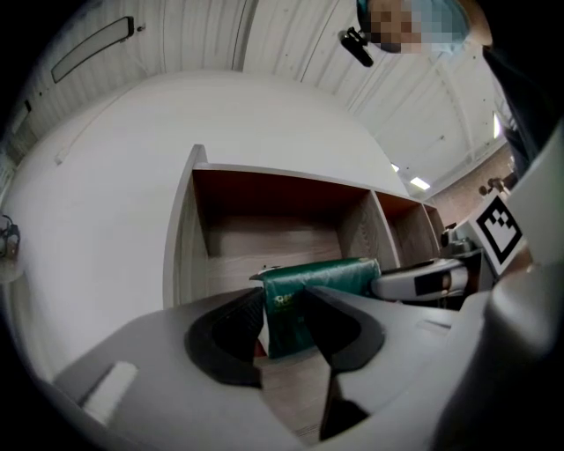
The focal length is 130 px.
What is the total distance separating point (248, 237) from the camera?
0.869ft

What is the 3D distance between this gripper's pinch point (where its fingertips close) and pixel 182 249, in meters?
0.12

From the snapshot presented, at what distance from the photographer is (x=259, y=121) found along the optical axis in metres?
0.45

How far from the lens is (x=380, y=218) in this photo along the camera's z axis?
213 mm

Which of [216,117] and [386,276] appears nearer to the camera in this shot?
[386,276]

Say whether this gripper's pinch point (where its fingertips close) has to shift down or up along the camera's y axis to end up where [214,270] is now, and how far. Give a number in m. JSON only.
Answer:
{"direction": "down", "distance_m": 0.033}

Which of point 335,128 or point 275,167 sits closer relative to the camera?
point 275,167

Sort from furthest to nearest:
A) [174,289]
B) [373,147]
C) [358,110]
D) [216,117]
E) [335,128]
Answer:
[358,110] > [373,147] > [335,128] > [216,117] > [174,289]

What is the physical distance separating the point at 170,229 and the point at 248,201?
0.14 m

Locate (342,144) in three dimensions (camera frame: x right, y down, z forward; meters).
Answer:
(0.286, -0.392, 0.565)

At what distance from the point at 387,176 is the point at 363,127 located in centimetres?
62.7

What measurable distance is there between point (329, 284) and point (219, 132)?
0.51m

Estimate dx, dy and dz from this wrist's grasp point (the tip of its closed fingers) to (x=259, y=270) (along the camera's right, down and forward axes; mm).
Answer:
(-55, 37, 136)

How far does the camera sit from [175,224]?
11.3 cm

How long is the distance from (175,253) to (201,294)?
0.10m

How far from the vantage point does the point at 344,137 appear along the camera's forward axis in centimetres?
61.0

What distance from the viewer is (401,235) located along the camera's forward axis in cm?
39.9

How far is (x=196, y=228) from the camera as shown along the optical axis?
0.548 feet

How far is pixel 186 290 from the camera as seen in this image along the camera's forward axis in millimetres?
117

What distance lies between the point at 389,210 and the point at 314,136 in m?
0.43

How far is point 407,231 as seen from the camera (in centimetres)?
37.7

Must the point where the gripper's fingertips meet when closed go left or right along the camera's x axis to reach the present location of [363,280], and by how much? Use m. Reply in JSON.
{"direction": "right", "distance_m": 0.083}

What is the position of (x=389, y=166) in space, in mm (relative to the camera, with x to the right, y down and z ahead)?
(667, -362, 678)

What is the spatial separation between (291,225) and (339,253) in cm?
14.0

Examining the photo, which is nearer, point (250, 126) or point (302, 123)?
point (250, 126)

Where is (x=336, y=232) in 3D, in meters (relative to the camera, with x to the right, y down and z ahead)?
(0.136, 0.024, 0.333)

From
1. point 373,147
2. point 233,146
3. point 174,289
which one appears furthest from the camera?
point 373,147
